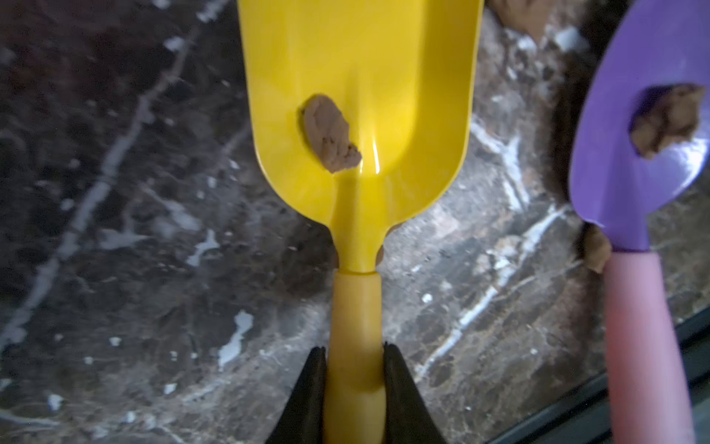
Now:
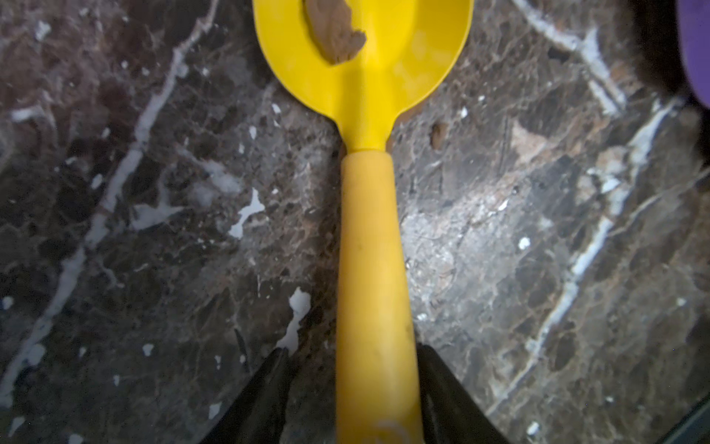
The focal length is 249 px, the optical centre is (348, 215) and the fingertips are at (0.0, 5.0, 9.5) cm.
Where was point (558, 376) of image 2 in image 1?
[435, 390]
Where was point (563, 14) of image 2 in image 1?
[494, 121]
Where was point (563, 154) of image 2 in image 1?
[470, 236]
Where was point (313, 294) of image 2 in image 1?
[255, 315]
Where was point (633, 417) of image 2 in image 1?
[482, 420]
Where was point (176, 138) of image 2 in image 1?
[141, 177]
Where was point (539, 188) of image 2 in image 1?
[446, 259]
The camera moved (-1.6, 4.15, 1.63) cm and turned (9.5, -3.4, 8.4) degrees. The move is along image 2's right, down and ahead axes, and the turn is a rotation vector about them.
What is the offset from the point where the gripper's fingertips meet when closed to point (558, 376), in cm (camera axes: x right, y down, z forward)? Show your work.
Match in image 1: (435, 390)
Lens distortion: small, but non-square pixels can throw off triangulation
Depth: about 10.1 cm
Right of the camera: about 8.6 cm
Down from the camera: about 6.1 cm
Offset = (right, down, depth) - fingertips = (8.6, 6.1, 10.1) - (0.0, 5.0, 9.5) = (8.6, 1.1, 0.6) cm
If I closed now, would that point be between the fingertips? no
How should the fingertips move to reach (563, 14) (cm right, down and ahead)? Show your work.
Match in image 1: (494, 121)
Lens distortion: small
With the camera's turn undone = (494, 121) rotated by (-9.5, 3.4, -8.4) degrees = (494, 143)
Shift in y = 143 - 14 = 129 px
Pixels from centre = 143 - 215 = -72 px
Depth = (focal length * move down - pixels from centre * move ahead) / shift = (249 * 4.15 - (-72) * 1.63) / 129 = (1033.35 - (-117.36)) / 129 = 1150.71 / 129 = 8.9 cm
Right of the camera: about 7.7 cm
Down from the camera: about -6.7 cm
Offset = (right, down, depth) - fingertips = (7.7, -6.7, 8.9) - (0.0, 5.0, 9.5) = (7.7, -11.7, -0.6) cm
If I closed now, would that point be between the fingertips? no
